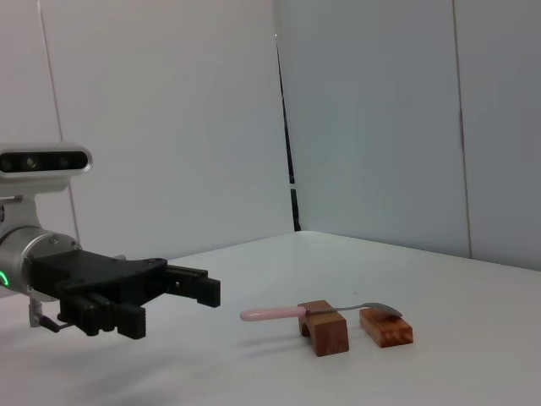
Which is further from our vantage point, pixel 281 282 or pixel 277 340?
pixel 281 282

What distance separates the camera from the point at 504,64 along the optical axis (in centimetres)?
63.4

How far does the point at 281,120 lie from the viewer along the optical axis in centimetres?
100.8

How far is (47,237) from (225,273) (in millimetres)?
376

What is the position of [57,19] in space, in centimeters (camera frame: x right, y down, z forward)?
(-33.6, -28.5, 79.5)

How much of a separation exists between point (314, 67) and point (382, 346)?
0.610m

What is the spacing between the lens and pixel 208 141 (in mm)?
935

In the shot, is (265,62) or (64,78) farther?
(265,62)

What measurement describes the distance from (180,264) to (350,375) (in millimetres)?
514

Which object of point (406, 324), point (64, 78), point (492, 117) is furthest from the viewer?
point (64, 78)

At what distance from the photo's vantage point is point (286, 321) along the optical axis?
0.546 m

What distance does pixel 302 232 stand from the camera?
1.049 meters

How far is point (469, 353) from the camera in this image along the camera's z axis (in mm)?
430

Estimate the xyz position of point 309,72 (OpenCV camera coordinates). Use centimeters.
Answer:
(6.2, -24.4, 95.1)

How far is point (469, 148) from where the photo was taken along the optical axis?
0.697 m

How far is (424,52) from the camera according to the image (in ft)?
2.390

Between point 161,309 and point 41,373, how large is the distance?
172 millimetres

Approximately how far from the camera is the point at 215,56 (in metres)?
0.927

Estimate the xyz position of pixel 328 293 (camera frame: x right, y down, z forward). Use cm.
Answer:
(6.4, 11.0, 63.0)

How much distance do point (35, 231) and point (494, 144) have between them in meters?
0.545

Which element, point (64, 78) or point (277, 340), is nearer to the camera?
point (277, 340)

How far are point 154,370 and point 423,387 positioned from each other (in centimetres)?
23.1

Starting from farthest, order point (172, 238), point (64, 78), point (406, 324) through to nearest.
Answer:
point (172, 238), point (64, 78), point (406, 324)
